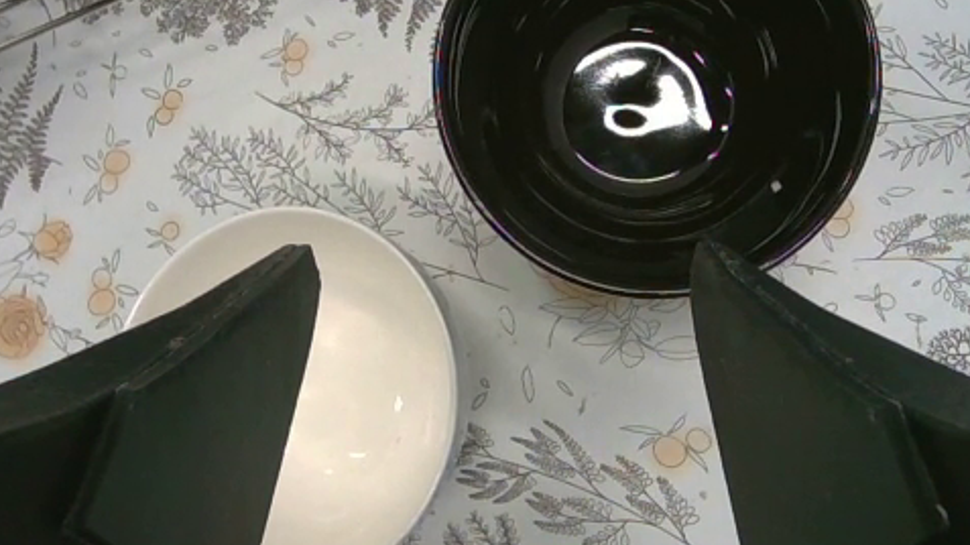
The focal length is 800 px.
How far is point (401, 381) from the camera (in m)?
0.301
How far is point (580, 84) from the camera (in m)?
0.246
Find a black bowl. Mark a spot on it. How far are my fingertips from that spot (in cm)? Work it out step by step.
Where the fingertips would meet: pixel (501, 264), depth ≈ 14.9 cm
Black bowl: pixel (659, 45), depth ≈ 24.4 cm
Forward = object depth - fingertip depth = 24.4 - 14.9 = 9.5 cm
Right of the fingertips ≈ 4.7 cm
Down from the fingertips ≈ -5.4 cm
Distance = √(forward² + right² + down²) = √(9.5² + 4.7² + (-5.4)²) = 11.9 cm
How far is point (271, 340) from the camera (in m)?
0.122
